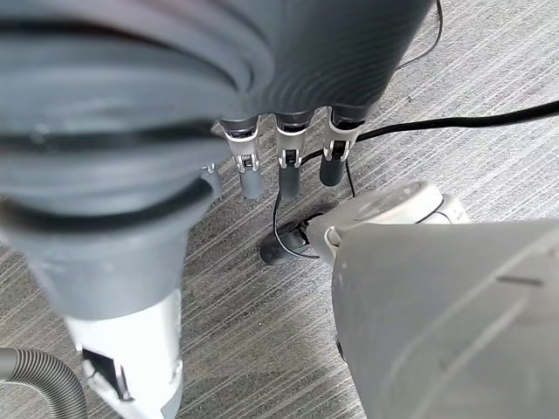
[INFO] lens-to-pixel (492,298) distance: 10 centimeters
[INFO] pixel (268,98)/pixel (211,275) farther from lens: Pixel (211,275)
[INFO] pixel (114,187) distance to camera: 5 centimeters
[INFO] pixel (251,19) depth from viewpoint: 5 centimeters
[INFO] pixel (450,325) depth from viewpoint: 11 centimeters
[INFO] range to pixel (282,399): 64 centimeters
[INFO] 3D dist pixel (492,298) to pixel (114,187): 13 centimeters
